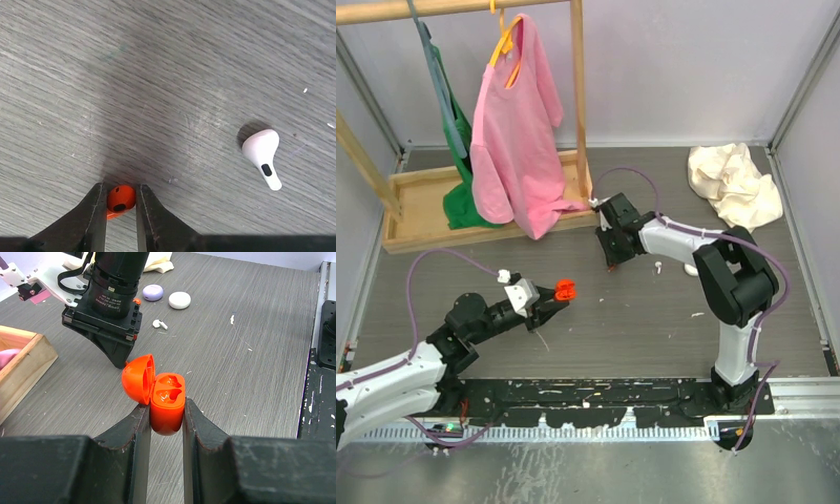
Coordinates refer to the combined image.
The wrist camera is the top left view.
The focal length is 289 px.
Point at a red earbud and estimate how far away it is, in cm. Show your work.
Location: (121, 199)
Edge pixels: (120, 184), (120, 215)
Size in the image = 215 - 184 = 31 px
Real size ≈ 1.5 cm
Distance = focal length · real size / size in the image = 289 · 1.5 / 31 = 14.0 cm
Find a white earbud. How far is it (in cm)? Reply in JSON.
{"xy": [261, 156], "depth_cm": 12.5}
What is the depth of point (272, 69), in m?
0.12
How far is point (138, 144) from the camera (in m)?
0.14
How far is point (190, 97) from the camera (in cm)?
13.0
